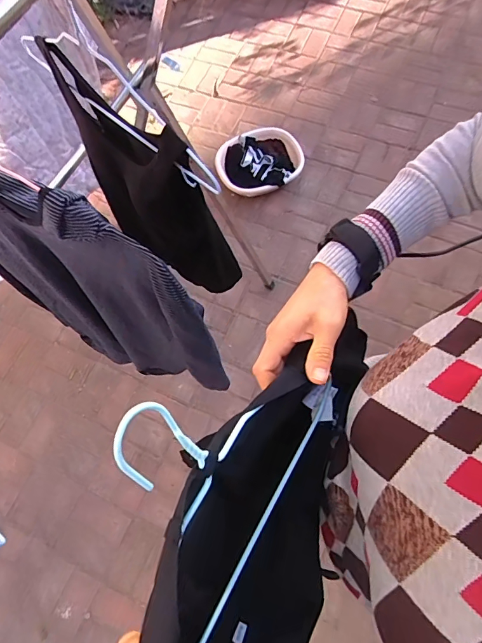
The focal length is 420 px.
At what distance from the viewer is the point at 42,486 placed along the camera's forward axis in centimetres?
137.8

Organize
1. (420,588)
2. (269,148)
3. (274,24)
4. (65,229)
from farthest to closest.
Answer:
(274,24)
(269,148)
(65,229)
(420,588)

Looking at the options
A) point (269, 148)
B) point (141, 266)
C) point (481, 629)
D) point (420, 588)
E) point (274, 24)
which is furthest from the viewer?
point (274, 24)

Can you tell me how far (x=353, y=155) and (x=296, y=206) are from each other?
1.032ft

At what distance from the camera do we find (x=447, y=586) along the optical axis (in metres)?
0.25

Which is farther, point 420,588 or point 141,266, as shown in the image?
point 141,266

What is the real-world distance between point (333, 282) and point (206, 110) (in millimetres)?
1723

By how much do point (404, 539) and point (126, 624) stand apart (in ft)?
4.12

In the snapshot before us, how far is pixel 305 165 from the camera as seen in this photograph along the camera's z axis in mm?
1658

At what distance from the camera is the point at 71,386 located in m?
1.49

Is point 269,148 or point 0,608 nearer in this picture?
point 0,608

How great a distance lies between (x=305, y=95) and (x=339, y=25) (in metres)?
0.36

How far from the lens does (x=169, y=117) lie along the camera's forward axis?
3.363ft

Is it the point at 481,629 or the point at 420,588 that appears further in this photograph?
the point at 420,588

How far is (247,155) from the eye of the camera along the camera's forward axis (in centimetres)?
166.2

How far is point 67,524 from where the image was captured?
52.70 inches

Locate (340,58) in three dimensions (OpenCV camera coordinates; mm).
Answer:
(424, -1131, 1774)

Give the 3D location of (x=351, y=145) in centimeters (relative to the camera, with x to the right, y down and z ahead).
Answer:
(45.1, -72.1, 169.5)

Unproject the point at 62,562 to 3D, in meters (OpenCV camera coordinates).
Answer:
(-0.555, 0.747, 1.299)

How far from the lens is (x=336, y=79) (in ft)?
5.80

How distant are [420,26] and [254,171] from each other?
93.8 cm

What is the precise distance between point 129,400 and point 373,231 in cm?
122.8

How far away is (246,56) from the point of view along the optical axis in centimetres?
187.1
